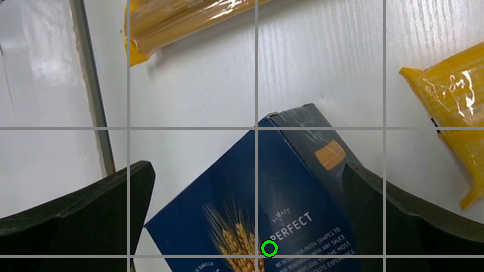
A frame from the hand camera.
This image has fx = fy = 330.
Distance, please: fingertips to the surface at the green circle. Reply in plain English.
The surface at the green circle sits 6 cm from the gripper's fingertips.
